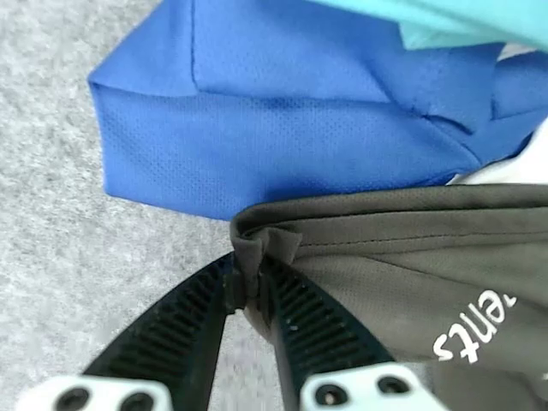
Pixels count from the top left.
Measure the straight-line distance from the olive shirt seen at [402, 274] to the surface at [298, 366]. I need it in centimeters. about 7.6 centimetres
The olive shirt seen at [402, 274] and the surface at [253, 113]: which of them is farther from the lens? the olive shirt seen at [402, 274]
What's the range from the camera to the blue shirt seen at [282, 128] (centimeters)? about 12.3 centimetres
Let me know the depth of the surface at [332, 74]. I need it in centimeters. about 11.0 centimetres
